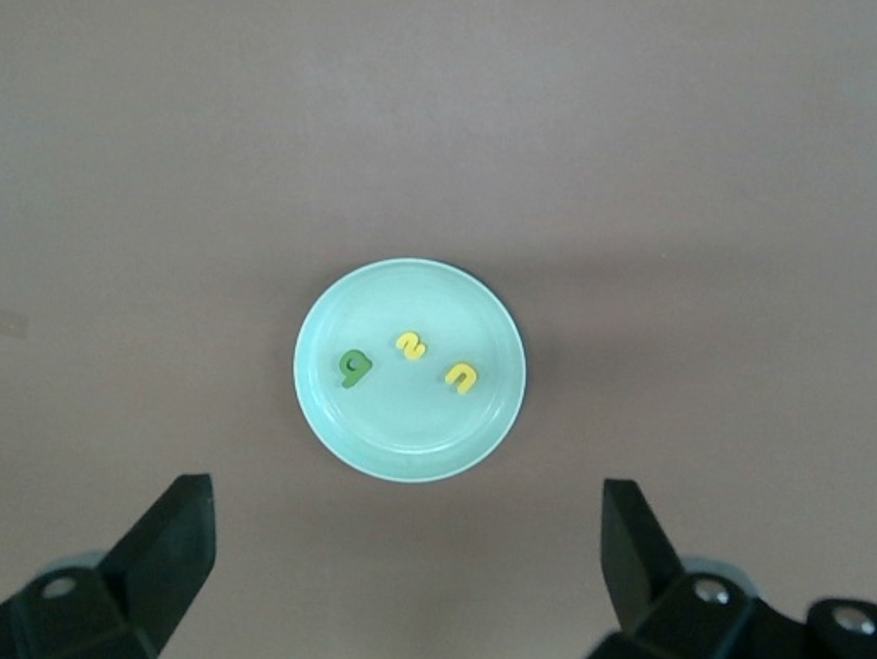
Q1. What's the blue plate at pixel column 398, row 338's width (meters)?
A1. 0.196 m

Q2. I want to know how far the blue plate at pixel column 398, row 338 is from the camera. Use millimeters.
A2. 581 mm

